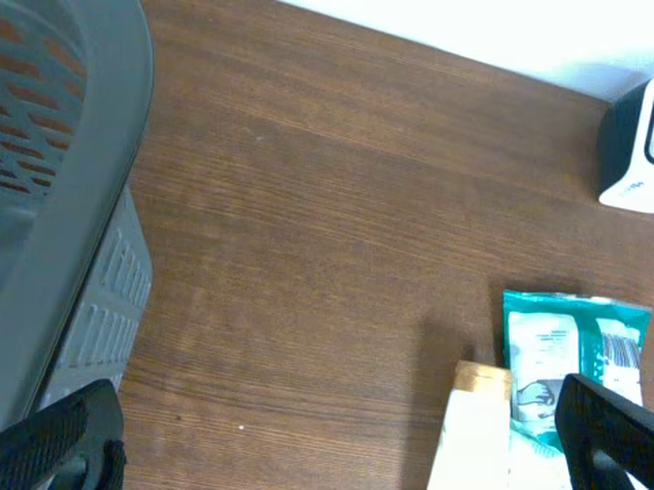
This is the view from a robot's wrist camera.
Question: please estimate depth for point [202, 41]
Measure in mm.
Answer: 459 mm

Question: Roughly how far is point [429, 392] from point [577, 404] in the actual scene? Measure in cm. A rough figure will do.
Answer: 34 cm

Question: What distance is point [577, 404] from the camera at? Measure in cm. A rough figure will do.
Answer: 8 cm

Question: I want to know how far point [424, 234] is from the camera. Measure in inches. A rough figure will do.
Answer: 18 in

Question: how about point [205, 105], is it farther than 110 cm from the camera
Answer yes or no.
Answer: no

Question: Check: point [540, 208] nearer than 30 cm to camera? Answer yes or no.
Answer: no

